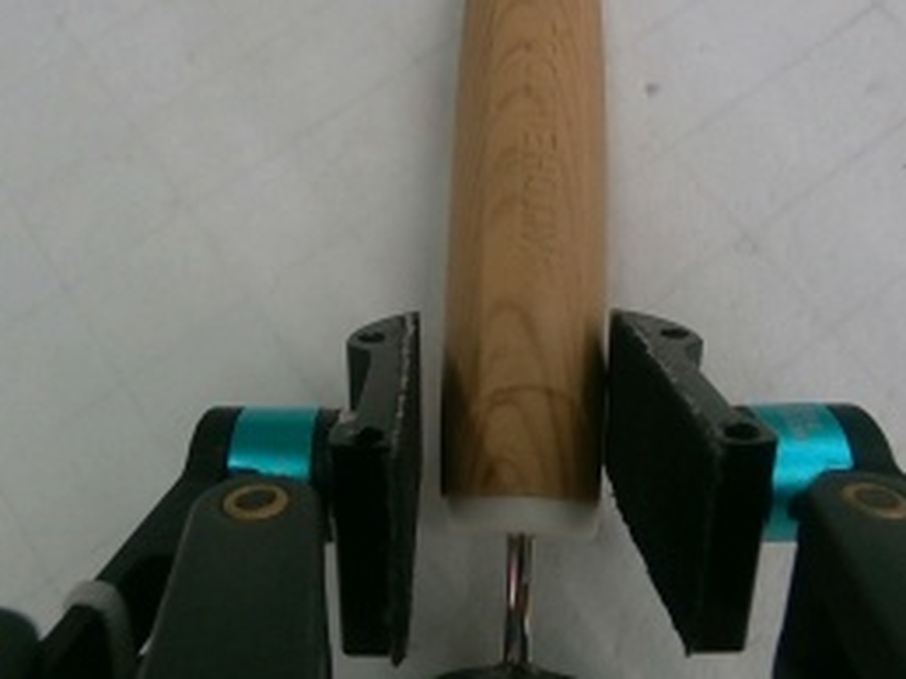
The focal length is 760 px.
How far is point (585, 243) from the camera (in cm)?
9.3
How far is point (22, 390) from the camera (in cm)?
12.2
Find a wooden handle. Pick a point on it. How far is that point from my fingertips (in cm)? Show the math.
Where the fingertips would meet: at (496, 393), depth ≈ 11.2 cm
Wooden handle: at (526, 236), depth ≈ 9.2 cm
Ahead = object depth − fingertip depth = 9.2 − 11.2 = -2.0 cm
Right of the fingertips ≈ 0.2 cm
Down from the fingertips ≈ -2.0 cm
Straight-line distance = √(ahead² + right² + down²) = √((-2.0)² + 0.2² + (-2.0)²) = 2.8 cm
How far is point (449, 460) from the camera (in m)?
0.09
